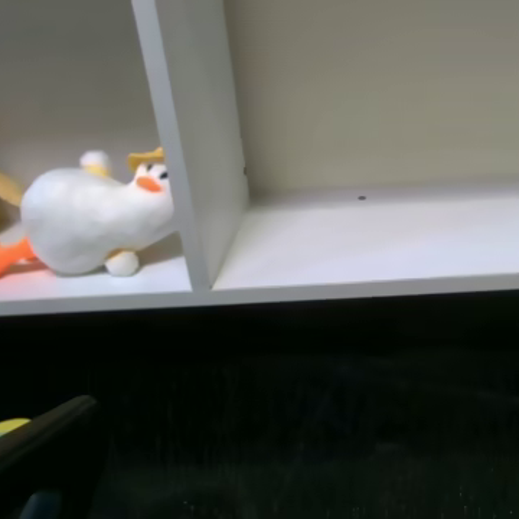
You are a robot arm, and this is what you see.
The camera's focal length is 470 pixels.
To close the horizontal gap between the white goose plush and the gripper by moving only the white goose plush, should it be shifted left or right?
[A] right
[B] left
A
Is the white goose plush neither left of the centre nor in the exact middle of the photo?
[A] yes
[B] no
B
